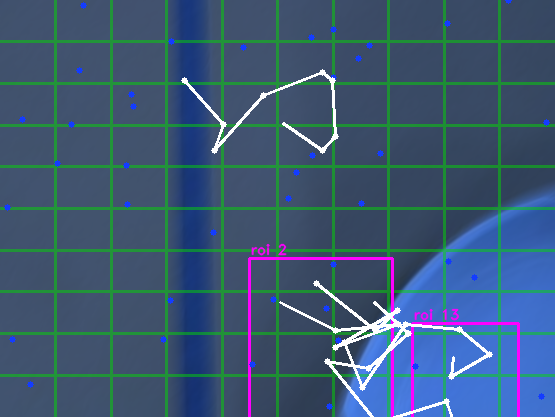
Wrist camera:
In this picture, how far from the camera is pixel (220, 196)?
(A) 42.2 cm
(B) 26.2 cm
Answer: (B)
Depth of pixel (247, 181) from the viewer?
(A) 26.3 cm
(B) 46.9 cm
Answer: (A)
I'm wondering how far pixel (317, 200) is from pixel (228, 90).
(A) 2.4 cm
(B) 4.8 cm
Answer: (B)
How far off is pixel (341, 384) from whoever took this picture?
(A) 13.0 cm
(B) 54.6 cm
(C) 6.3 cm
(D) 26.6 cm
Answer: (D)
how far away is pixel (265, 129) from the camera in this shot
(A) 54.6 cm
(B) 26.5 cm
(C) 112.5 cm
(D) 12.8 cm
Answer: (B)
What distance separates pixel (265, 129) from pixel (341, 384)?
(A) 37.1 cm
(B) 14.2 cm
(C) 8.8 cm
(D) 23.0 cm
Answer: (C)
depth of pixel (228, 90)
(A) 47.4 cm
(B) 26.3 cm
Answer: (B)
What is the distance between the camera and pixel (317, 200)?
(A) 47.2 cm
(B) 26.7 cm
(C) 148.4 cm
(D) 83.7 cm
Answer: (B)
